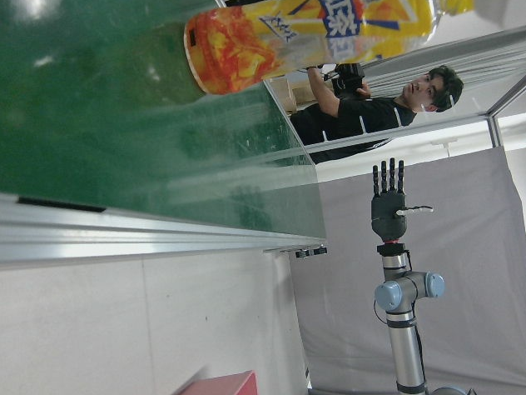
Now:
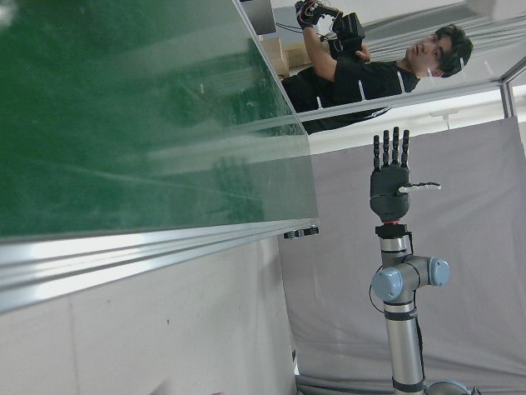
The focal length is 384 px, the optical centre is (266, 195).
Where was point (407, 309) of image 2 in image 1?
[407, 318]
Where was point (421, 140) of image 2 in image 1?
[418, 168]
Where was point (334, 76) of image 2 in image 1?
[338, 113]
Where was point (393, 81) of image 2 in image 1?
[390, 116]
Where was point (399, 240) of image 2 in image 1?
[399, 257]
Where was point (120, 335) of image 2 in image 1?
[175, 322]
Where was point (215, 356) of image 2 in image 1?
[241, 354]
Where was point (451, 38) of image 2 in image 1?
[443, 78]
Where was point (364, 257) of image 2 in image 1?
[370, 276]
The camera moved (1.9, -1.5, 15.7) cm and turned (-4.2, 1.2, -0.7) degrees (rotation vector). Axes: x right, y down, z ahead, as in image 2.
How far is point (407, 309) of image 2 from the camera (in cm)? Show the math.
Match in image 1: (407, 318)
Lens distortion: small
Without the rotation = (407, 318) rotated by (4.2, -1.2, 0.7) degrees = (394, 288)
Disparity in y = 288 − 309 = -21 px
Pixels from centre = 288 − 195 = 93 px
Depth = (focal length × move down − pixels from centre × move ahead) ÷ disparity = (384 × (-1.5) − 93 × 15.7) ÷ (-21) = (-576 − 1460.1) ÷ (-21) = -2036.1 ÷ (-21) = 97.0 cm
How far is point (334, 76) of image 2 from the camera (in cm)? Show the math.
Match in image 1: (338, 113)
Lens distortion: small
Without the rotation = (338, 113) rotated by (4.2, -1.2, 0.7) degrees = (332, 84)
Disparity in y = 84 − 76 = 8 px, too small to triangulate
Depth by eye ≈ 169.3 cm
